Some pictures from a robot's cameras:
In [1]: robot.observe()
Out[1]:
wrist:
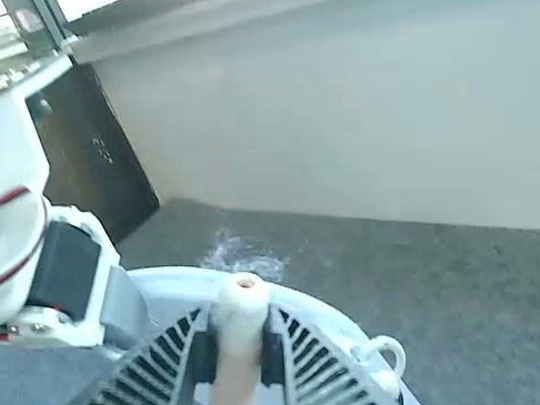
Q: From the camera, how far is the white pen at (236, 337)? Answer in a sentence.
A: The distance between the lens and the white pen at (236, 337) is 123 millimetres.
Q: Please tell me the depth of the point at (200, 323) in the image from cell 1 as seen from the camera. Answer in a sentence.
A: The z-distance from the camera to the point at (200, 323) in the image from cell 1 is 122 millimetres.
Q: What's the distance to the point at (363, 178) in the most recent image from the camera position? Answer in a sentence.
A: From where the picture was taken, the point at (363, 178) in the most recent image is about 535 millimetres away.
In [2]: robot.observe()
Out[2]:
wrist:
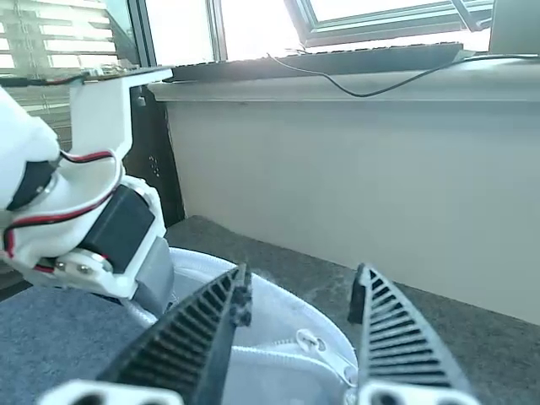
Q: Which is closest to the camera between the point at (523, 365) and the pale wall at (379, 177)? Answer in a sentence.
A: Looking at the point at (523, 365) and the pale wall at (379, 177), what sits nearer the lens is the point at (523, 365).
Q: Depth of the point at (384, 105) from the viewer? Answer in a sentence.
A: The distance from the camera to the point at (384, 105) comes out to 406 millimetres.
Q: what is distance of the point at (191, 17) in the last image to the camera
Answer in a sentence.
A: Measured from the camera, the point at (191, 17) in the last image is 615 millimetres away.
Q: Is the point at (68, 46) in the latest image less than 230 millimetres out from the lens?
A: No.
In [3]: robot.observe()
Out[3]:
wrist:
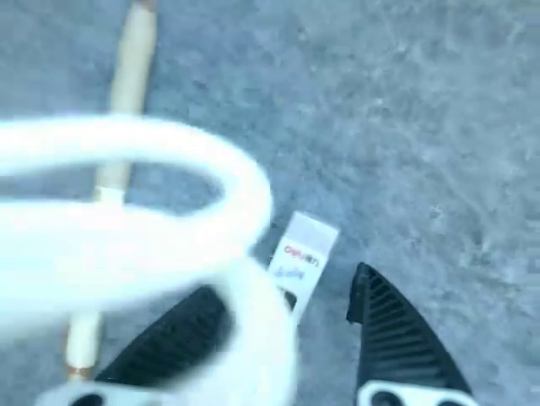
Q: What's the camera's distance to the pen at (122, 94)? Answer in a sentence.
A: From the viewpoint of this photo, the pen at (122, 94) is 136 millimetres away.
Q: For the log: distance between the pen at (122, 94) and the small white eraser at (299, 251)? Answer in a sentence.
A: From the pen at (122, 94) to the small white eraser at (299, 251) it is 84 millimetres.
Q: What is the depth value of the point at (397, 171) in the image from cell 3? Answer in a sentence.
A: The distance from the camera to the point at (397, 171) in the image from cell 3 is 128 millimetres.
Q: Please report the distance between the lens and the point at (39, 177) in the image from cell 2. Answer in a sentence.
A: The photo places the point at (39, 177) in the image from cell 2 at a depth of 144 millimetres.
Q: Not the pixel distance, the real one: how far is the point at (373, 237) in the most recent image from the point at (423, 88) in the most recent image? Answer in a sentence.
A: Measured point to point, the point at (373, 237) in the most recent image and the point at (423, 88) in the most recent image are 52 millimetres apart.
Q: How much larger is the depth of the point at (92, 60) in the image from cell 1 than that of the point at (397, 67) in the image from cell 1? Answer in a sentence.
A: Taking the point at (397, 67) in the image from cell 1 as the reference, the point at (92, 60) in the image from cell 1 is farther away by 158 millimetres.
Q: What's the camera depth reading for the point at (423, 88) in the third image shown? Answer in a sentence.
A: The point at (423, 88) in the third image shown sits 127 millimetres from the camera.
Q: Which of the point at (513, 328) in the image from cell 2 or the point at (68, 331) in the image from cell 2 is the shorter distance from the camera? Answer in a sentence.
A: In the comparison between the point at (513, 328) in the image from cell 2 and the point at (68, 331) in the image from cell 2, the closer to the camera is the point at (513, 328) in the image from cell 2.
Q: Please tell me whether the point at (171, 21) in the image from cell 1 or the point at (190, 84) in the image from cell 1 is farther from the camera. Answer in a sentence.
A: Of the point at (171, 21) in the image from cell 1 and the point at (190, 84) in the image from cell 1, the one farther from the camera is the point at (190, 84) in the image from cell 1.
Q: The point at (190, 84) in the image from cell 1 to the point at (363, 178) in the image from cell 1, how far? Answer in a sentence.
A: Between the point at (190, 84) in the image from cell 1 and the point at (363, 178) in the image from cell 1, the distance is 218 millimetres.
